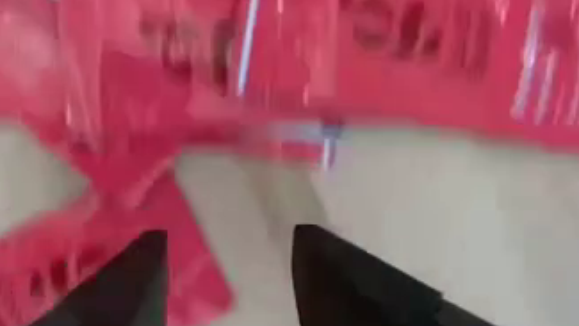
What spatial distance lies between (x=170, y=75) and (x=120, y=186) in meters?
0.033

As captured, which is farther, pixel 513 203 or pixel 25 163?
pixel 513 203

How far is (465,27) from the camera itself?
0.553 ft

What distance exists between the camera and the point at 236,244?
0.163 metres

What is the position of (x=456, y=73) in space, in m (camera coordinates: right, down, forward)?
(0.044, -0.024, 0.169)

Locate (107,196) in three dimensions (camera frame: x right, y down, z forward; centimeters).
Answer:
(-4.9, 0.9, 15.2)

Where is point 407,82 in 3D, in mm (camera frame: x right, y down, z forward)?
(31, -22, 166)

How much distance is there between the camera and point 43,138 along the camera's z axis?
149 mm

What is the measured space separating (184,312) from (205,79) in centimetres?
6.5

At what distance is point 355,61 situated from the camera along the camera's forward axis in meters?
0.162

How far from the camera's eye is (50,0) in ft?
0.480

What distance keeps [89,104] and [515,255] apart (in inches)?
5.04

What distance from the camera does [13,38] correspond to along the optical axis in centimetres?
14.6

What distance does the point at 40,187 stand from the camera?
0.494ft

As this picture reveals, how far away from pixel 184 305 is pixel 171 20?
0.257 ft

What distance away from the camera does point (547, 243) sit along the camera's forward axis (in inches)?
7.15

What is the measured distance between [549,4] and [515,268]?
0.245ft

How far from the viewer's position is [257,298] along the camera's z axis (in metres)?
0.165

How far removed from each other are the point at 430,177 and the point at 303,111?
4.1 centimetres
